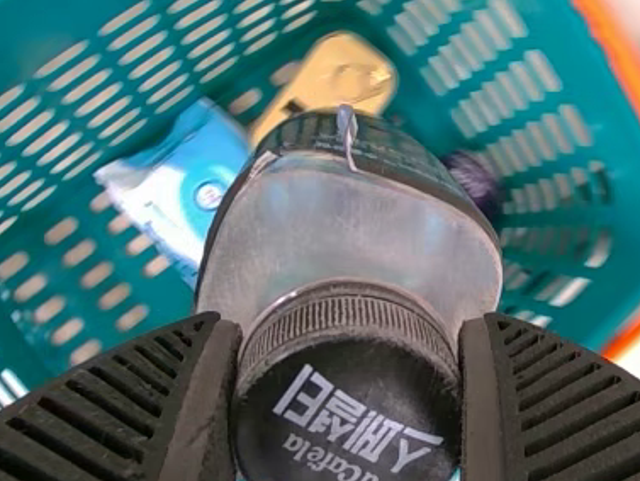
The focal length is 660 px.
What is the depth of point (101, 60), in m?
0.316
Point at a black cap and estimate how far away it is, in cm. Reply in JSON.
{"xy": [347, 417], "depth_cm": 10.8}
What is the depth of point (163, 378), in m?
0.103
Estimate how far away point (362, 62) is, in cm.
41.9
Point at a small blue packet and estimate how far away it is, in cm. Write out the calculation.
Location: (168, 187)
Opposite edges: (143, 230), (245, 135)
Size in the image = sqrt((245 - 143)^2 + (230 - 135)^2) = 139 px
Physical size ≈ 8.5 cm
Depth = focal length * physical size / size in the image = 660 * 8.5 / 139 = 40.4 cm
